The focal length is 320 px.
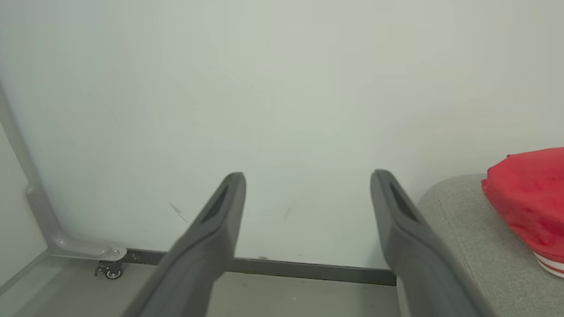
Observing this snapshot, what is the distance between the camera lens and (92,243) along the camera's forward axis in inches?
32.08

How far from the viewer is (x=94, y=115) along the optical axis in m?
0.673

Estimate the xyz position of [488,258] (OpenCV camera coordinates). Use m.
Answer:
(0.226, 0.109, 0.331)

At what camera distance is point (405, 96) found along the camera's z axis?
1.722 ft

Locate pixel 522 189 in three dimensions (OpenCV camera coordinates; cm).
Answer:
(24.8, 3.2, 31.2)

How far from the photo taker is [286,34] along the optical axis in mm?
524

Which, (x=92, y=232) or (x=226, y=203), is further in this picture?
(x=92, y=232)

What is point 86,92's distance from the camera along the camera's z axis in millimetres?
651

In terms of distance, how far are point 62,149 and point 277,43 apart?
560 millimetres

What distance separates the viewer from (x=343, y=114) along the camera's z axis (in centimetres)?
56.3

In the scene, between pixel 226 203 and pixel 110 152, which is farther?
pixel 110 152

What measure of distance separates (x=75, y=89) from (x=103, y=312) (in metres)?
0.499

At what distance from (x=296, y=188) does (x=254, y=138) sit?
0.136m

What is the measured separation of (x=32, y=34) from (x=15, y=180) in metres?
0.332

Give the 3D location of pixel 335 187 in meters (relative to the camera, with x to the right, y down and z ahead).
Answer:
(0.110, 0.058, 0.636)

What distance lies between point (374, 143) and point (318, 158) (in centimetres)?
10.8

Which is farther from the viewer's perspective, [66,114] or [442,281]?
[66,114]

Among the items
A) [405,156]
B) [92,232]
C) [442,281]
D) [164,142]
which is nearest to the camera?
[442,281]

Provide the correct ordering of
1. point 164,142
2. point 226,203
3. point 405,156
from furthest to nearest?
point 164,142
point 405,156
point 226,203

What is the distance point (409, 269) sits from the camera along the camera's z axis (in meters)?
0.076

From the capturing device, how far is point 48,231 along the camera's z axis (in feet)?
2.571

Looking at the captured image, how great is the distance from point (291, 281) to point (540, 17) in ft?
2.293

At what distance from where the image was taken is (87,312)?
2.353ft
